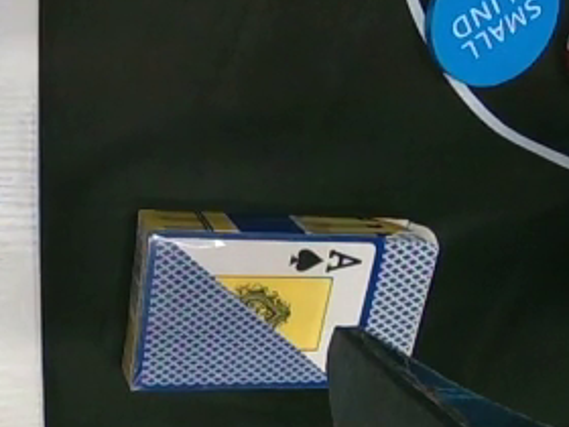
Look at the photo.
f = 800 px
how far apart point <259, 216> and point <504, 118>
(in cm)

10.4

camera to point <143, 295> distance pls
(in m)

0.280

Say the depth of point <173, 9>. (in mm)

269

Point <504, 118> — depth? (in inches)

13.0

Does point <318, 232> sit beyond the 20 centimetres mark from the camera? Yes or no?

yes

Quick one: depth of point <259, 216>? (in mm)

303

